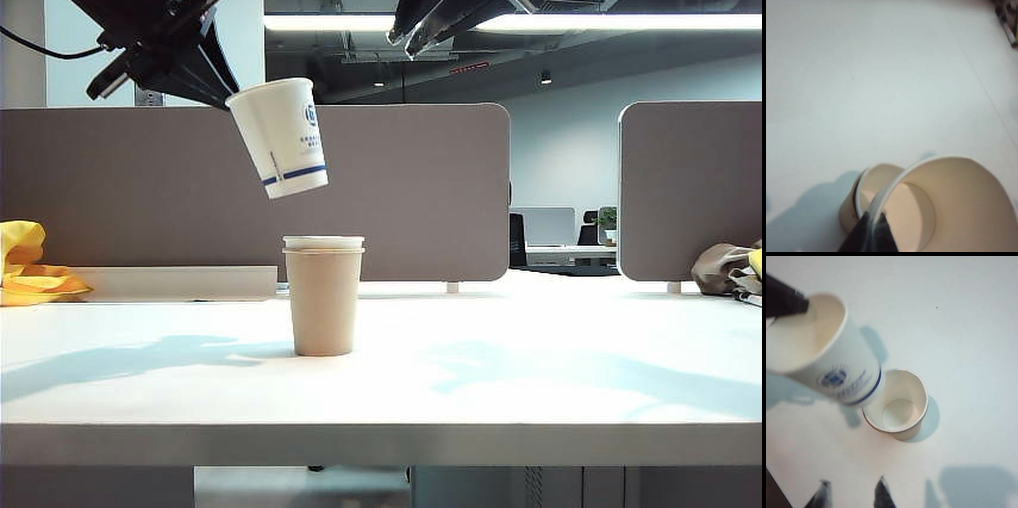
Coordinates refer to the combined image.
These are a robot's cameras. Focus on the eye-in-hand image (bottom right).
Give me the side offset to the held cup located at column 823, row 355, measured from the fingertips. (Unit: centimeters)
left 2.7 centimeters
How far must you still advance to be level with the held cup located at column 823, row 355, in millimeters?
81 millimeters
